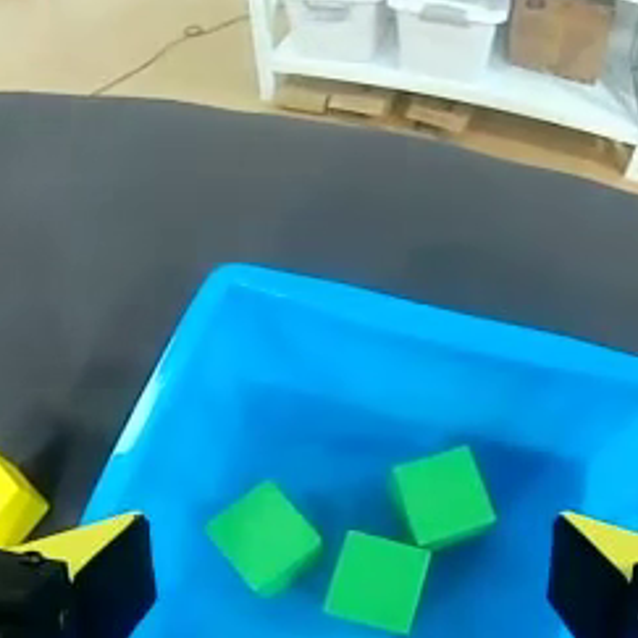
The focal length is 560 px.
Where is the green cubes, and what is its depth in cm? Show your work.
Location: (439, 494)
Endpoints: (401, 514), (485, 482)
Apparent size = sqrt((485 - 401)**2 + (514 - 482)**2) = 90 px
Real size ~ 3.1 cm
Depth = focal length * real size / apparent size = 560 * 3.1 / 90 = 19.3 cm
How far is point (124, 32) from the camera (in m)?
1.847
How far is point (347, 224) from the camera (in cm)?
29.9
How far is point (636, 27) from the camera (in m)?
1.256
